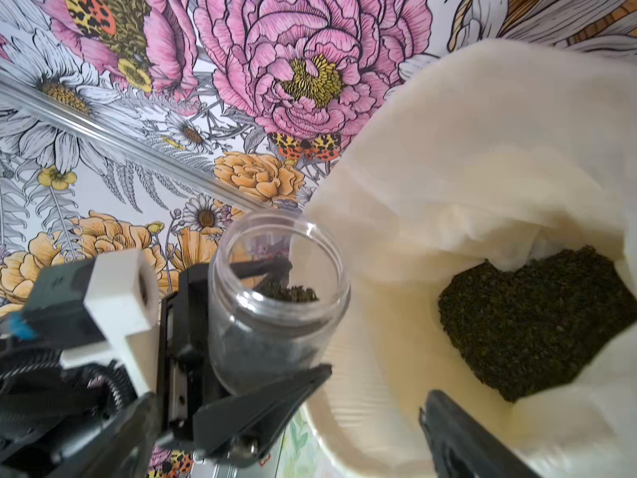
For this image, determine the depth of the surface at (146, 218). I need it in cm.
66.9 cm.

For this image, determine the depth of the surface at (499, 197). I need it in cm.
31.2 cm.

For this image, determine the depth of the surface at (441, 224). I need it in cm.
33.6 cm.

For this image, determine the depth of the surface at (38, 162). I need it in cm.
54.8 cm.

For this image, determine the depth of the surface at (159, 114). I need it in cm.
55.6 cm.

